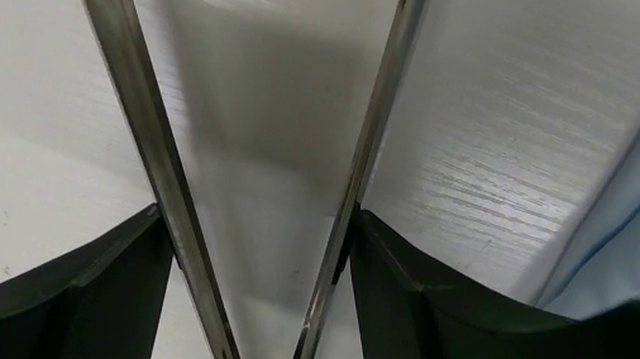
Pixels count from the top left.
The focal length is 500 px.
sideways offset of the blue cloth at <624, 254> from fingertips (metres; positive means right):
+0.098
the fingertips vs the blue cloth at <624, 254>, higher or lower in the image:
higher
